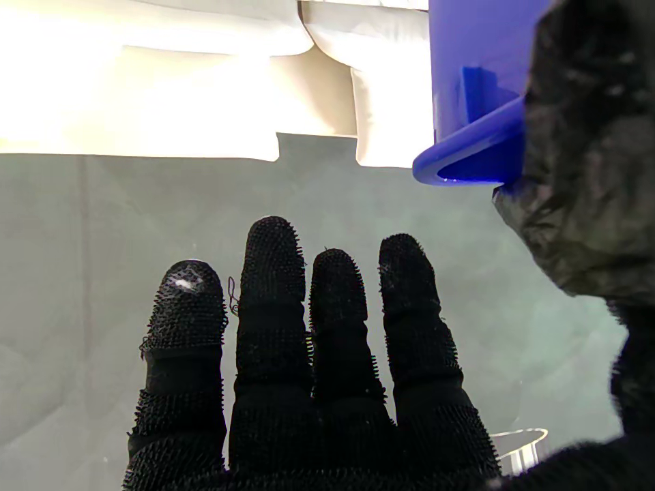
pixel x=67, y=385 camera depth: 44cm.
range to pixel x=190, y=26: 48cm.
camera proximity pixel x=111, y=460 vs pixel x=303, y=120: Pixel x=111, y=460.
pixel x=597, y=342 camera distance: 65cm.
